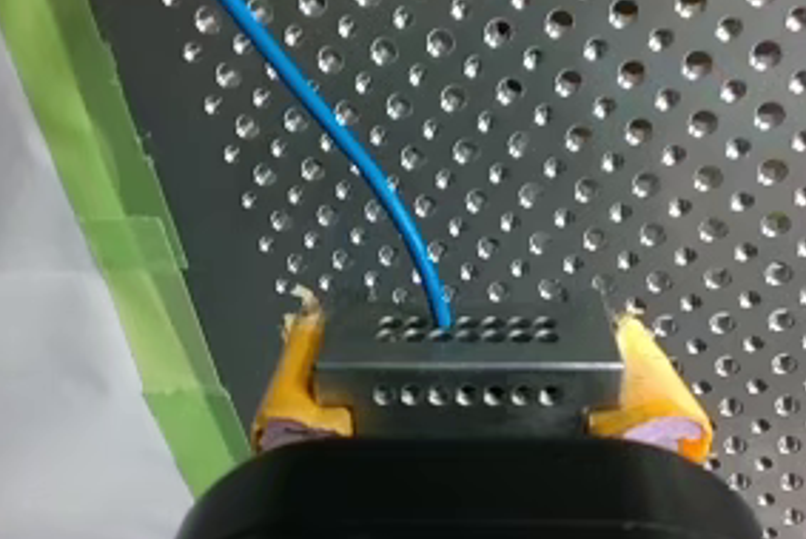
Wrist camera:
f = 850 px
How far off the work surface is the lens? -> Roughly 25.6 cm
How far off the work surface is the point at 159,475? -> Roughly 0.0 cm
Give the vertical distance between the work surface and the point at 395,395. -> Roughly 17.8 cm
